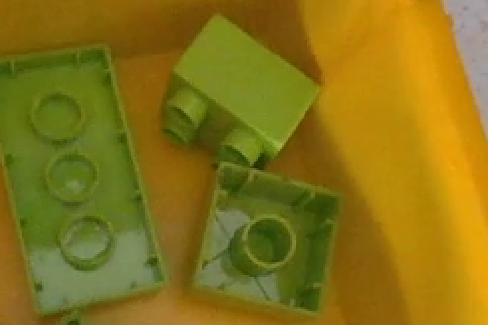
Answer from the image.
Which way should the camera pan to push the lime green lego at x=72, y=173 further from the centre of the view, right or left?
right
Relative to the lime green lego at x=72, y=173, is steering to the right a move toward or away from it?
away from
